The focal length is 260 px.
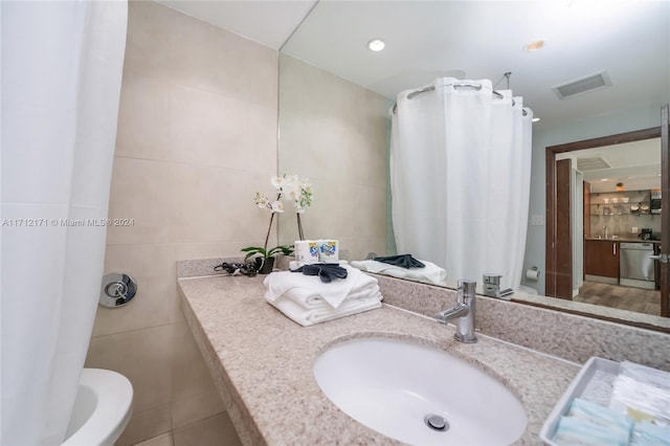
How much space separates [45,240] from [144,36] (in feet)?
3.74

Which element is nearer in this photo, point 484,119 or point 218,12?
point 484,119

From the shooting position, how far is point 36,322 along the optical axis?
0.53m

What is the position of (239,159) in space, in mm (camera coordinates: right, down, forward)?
(-517, -342, 1418)

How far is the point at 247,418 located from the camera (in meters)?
0.37

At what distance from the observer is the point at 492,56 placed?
72cm

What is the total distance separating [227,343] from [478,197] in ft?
2.50

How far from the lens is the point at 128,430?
115cm

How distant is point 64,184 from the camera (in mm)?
572

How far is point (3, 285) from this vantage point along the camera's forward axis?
0.50m

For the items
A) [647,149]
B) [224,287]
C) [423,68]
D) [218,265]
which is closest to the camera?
[647,149]

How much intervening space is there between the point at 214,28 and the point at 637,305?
6.20ft

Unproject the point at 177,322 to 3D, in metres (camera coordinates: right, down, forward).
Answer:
(-0.75, 0.48, 1.25)

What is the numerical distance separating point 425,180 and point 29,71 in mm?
1026

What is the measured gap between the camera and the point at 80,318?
66cm

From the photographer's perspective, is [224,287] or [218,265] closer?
[224,287]

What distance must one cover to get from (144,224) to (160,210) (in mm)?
86

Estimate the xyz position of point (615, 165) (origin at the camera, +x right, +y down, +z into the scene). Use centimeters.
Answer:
(55, -11, 52)

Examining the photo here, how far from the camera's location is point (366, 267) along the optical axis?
1.05 metres

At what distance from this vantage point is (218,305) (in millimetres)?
860

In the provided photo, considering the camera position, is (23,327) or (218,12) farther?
(218,12)

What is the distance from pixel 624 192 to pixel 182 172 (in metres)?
1.50

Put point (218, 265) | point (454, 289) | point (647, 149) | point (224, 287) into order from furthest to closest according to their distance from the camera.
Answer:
point (218, 265), point (224, 287), point (454, 289), point (647, 149)
